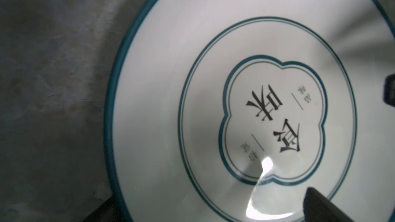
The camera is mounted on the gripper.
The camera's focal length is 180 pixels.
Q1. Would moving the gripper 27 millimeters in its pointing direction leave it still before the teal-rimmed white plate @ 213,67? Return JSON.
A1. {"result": true}

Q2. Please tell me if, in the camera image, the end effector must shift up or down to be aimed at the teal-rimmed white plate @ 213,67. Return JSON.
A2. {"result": "up"}

